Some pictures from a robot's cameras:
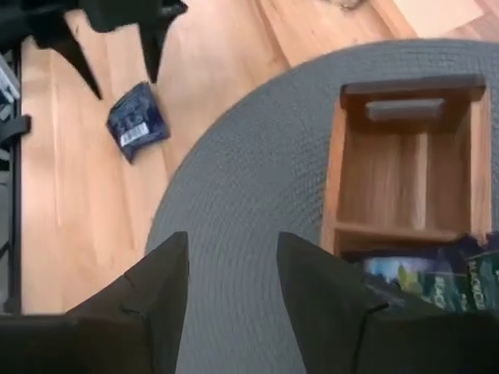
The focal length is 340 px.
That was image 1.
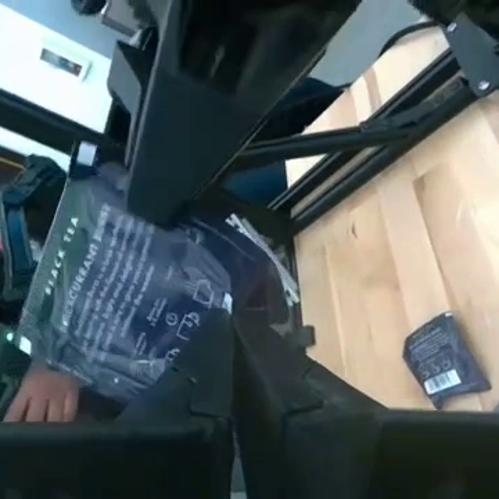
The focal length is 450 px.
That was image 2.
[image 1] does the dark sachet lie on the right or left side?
left
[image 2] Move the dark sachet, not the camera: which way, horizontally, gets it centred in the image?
left
